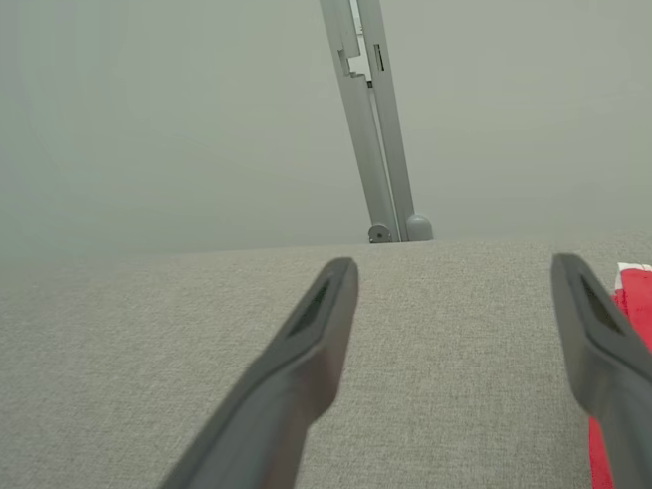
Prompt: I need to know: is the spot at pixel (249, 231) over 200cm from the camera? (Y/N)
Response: N

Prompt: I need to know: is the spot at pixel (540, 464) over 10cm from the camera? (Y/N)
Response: Y

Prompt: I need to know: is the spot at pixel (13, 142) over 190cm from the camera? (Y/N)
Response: N

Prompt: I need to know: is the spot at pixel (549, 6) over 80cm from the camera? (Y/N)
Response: N

